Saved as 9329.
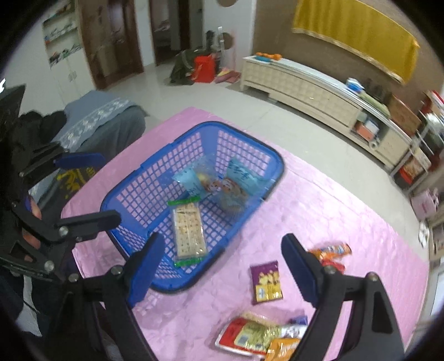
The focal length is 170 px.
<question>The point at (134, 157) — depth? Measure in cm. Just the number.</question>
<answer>42.3</answer>
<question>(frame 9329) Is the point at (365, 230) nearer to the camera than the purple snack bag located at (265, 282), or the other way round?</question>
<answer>purple snack bag located at (265, 282)</answer>
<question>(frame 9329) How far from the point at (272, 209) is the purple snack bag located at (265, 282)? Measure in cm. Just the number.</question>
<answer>15.2</answer>
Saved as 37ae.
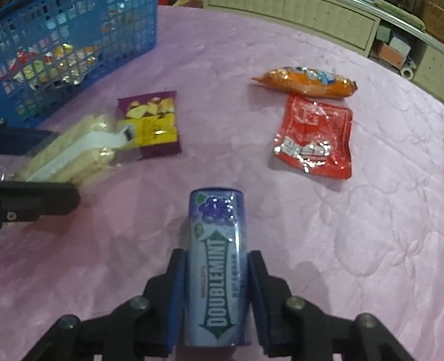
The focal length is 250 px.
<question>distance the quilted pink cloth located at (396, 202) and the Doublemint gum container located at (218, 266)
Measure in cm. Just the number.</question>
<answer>14.4</answer>
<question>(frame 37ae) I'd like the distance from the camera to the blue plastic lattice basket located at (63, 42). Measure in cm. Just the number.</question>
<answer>16.3</answer>
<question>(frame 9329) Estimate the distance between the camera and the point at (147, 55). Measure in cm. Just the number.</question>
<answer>192.6</answer>
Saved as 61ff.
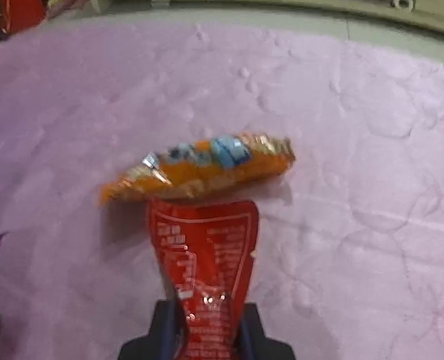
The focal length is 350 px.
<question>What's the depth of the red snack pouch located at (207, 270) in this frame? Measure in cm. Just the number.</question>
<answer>11.5</answer>
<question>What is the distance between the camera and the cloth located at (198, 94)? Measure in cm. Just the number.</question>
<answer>25.8</answer>
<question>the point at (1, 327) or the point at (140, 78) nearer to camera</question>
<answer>point at (1, 327)</answer>
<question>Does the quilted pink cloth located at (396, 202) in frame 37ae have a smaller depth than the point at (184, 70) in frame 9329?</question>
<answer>yes</answer>
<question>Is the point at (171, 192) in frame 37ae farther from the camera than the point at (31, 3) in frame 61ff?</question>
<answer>no</answer>
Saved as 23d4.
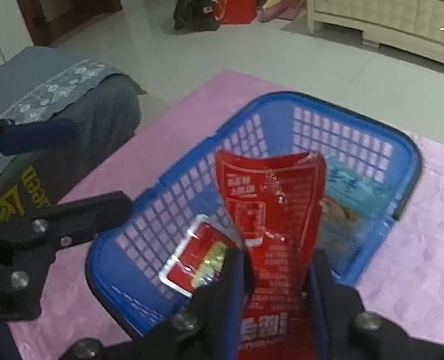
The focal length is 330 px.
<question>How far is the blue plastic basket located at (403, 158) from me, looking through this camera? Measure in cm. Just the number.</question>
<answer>25.6</answer>
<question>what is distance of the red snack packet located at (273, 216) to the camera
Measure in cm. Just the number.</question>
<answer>12.4</answer>
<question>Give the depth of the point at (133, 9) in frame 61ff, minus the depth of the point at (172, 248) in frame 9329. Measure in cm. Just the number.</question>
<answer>116.3</answer>
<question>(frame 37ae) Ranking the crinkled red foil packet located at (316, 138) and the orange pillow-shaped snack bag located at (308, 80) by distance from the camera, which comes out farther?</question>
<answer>orange pillow-shaped snack bag</answer>
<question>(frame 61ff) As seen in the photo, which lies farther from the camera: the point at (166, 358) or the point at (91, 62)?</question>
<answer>point at (91, 62)</answer>
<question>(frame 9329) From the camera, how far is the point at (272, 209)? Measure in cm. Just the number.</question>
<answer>34.8</answer>
